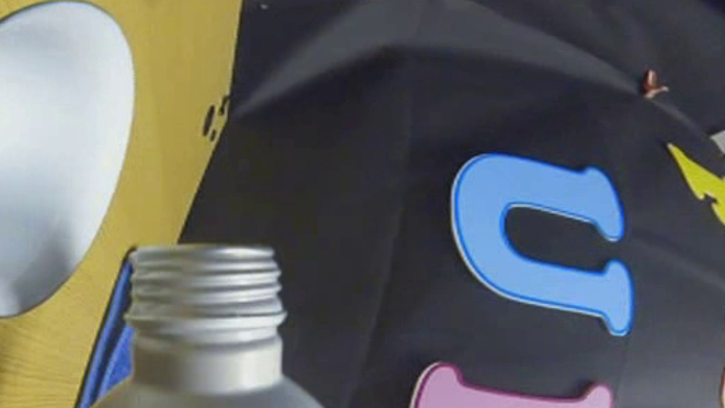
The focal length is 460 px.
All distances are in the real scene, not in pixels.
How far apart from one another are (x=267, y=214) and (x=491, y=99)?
1.204ft

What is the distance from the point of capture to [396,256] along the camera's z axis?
1.890ft

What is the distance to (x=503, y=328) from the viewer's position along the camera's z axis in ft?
1.780

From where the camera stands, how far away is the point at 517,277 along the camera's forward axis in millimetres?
570

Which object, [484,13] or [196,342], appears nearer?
[196,342]

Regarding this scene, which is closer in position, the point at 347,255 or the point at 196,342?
the point at 196,342

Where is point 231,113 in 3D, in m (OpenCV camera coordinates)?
(-0.175, -0.150, 0.608)

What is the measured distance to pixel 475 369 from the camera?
51.1 cm

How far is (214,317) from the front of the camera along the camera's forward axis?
0.254ft

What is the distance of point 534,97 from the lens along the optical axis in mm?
614

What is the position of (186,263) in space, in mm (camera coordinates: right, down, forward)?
(-33, 12, 79)

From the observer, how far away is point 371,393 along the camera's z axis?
480 mm

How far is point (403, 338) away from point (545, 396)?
0.217m

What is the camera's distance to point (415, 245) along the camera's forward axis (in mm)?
586

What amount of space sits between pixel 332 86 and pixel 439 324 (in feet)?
1.243

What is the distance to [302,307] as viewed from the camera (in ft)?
1.727

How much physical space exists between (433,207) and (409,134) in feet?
0.376

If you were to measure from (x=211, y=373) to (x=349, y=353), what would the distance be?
0.456m

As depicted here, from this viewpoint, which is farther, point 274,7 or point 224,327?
point 274,7

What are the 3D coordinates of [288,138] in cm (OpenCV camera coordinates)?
(-9.7, -10.3, 61.3)

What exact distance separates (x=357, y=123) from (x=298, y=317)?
0.305m
